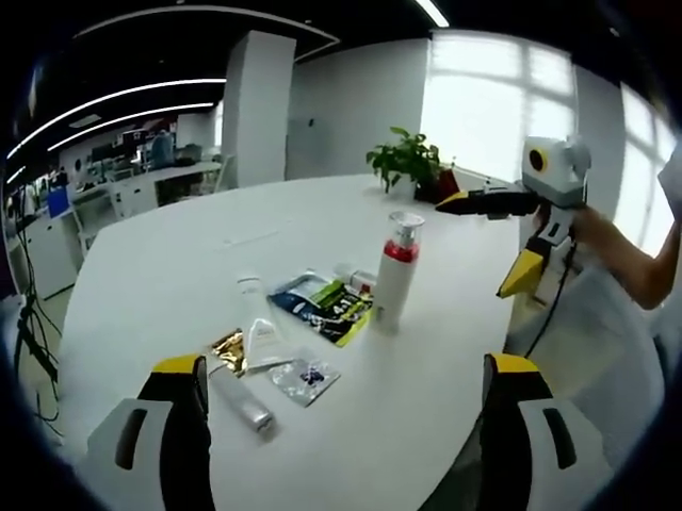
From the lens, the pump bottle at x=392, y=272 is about 26.8 centimetres away.
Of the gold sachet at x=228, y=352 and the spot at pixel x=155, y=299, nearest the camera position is the gold sachet at x=228, y=352.
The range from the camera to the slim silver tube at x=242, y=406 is 16.7 centimetres.
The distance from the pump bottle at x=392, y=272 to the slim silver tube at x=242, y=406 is 22.5 centimetres.
